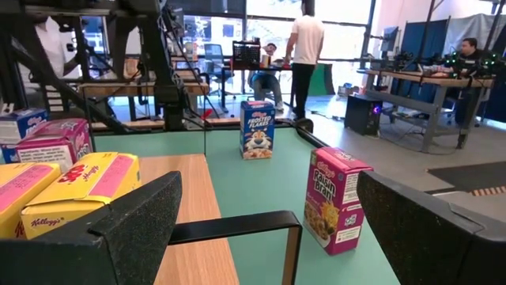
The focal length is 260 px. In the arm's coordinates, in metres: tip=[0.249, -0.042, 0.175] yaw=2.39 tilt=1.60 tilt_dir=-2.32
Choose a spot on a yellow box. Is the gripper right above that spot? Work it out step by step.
Yellow box: pixel (103, 177)
Spot straight below the gripper: (273, 217)
Gap right in the image ~ -0.100 m
Gap up in the image ~ 0.042 m
Image right, in the arm's axes = (cos(yaw), sin(yaw)) = (cos(2.39), sin(2.39)) = (-0.731, 0.683)
Image up, in the arm's axes = (-sin(yaw), cos(yaw)) = (-0.683, -0.731)
Move = gap right * image right + gap up * image up = -0.100 * (-0.731, 0.683) + 0.042 * (-0.683, -0.731) = (0.044, -0.099) m
New position = tip + move = (0.249, -0.042) + (0.044, -0.099) = (0.293, -0.141) m
Length of the move = sqrt(0.044**2 + (-0.099)**2) = 0.108 m
Lined up (within 0.02 m)? 0.108 >= 0.02, so no
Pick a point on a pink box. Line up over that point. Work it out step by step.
Pink box: pixel (333, 209)
Spot straight below the gripper: (273, 217)
Gap right in the image ~ 0.096 m
Gap up in the image ~ 0.176 m
Image right, in the arm's axes = (cos(yaw), sin(yaw)) = (cos(2.39), sin(2.39)) = (-0.731, 0.683)
Image up, in the arm's axes = (-sin(yaw), cos(yaw)) = (-0.683, -0.731)
Move = gap right * image right + gap up * image up = 0.096 * (-0.731, 0.683) + 0.176 * (-0.683, -0.731) = (-0.190, -0.063) m
New position = tip + move = (0.249, -0.042) + (-0.190, -0.063) = (0.059, -0.105) m
Length of the move = sqrt((-0.190)**2 + (-0.063)**2) = 0.200 m
Already lined up (within 0.02 m)? 0.200 >= 0.02, so no
